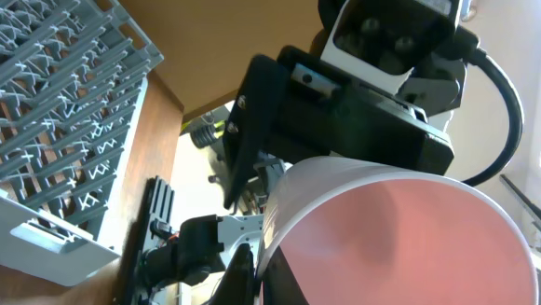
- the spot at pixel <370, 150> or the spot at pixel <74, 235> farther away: the spot at pixel <74, 235>
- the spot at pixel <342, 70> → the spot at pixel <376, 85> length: 0.023 m
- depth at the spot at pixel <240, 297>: 0.062 m
